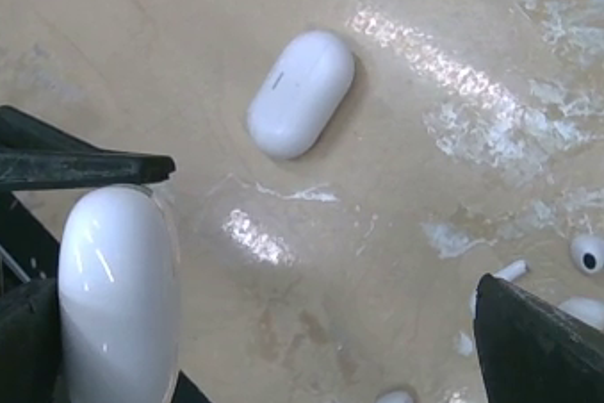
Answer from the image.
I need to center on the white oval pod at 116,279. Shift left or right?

To line up with the white oval pod at 116,279, the gripper must shift left.

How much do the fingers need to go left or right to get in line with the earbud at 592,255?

Seen from the wrist camera, the earbud at 592,255 is offset from the fingertips by 128 mm right.

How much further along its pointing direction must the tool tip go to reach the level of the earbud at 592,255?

Depth-wise, along the approach, the earbud at 592,255 lies in front of the fingers by 83 mm.

